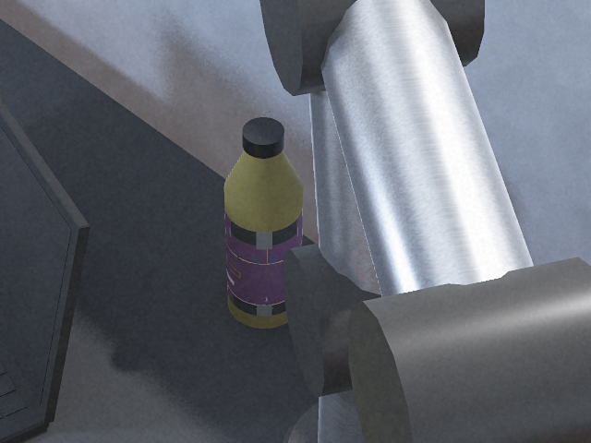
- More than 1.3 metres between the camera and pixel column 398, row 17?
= no
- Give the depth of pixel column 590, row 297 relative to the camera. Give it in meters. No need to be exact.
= 0.59
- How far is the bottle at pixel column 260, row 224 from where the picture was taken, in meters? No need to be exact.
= 1.01
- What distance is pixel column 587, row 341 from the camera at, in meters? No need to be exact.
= 0.58
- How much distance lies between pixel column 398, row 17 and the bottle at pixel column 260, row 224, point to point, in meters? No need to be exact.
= 0.34
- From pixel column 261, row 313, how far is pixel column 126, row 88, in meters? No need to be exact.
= 0.43
